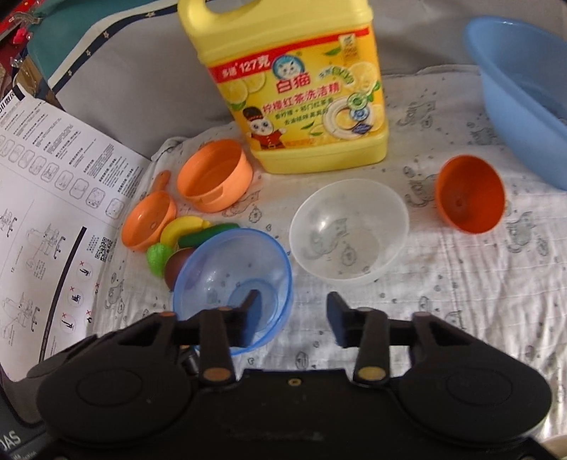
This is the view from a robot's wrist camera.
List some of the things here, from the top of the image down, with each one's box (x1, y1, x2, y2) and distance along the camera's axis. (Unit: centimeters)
- yellow detergent jug: [178, 0, 388, 173], 18.6 cm
- orange cup: [177, 139, 253, 213], 32.4 cm
- orange cup: [435, 155, 505, 234], 18.9 cm
- orange cup: [122, 171, 176, 252], 32.8 cm
- clear plastic bowl: [290, 179, 409, 286], 23.2 cm
- yellow toy banana: [160, 215, 211, 248], 27.9 cm
- green toy vegetable: [178, 223, 240, 248], 26.9 cm
- green toy vegetable: [146, 243, 174, 278], 25.9 cm
- brown toy fruit: [164, 248, 195, 291], 24.9 cm

